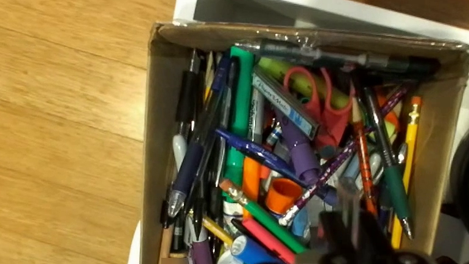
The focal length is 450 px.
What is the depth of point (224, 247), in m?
0.38
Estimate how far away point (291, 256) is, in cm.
36.0
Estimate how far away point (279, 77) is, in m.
0.34
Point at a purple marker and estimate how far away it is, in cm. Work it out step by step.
Position in the image: (295, 139)
Edge pixels: (286, 117), (313, 183)
Apparent size = sqrt((313 - 286)^2 + (183 - 117)^2) = 71 px
Actual size: about 5.5 cm
Distance from the camera = focal length * actual size / apparent size = 450 * 5.5 / 71 = 34.9 cm
